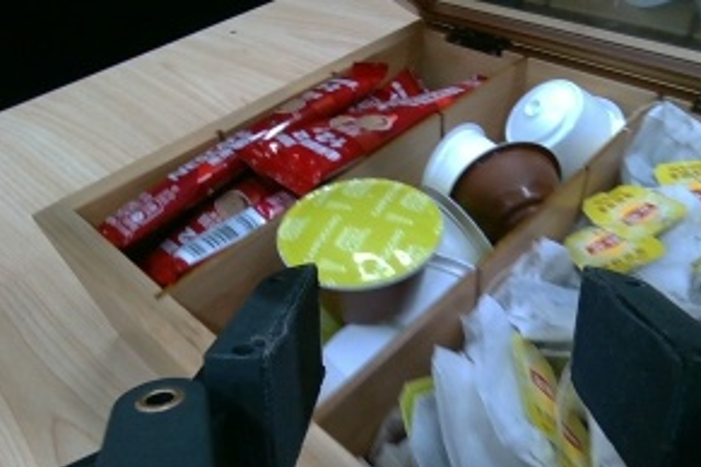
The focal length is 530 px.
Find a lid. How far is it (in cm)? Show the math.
Location: (362, 229)
Edge pixels: (278, 234), (439, 234)
Apparent size = 439 - 278 = 161 px
Physical size ~ 5.1 cm
Distance from the camera = focal length * physical size / apparent size = 530 * 5.1 / 161 = 16.8 cm
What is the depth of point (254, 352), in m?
0.070
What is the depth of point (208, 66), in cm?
44.2
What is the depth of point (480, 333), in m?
0.149
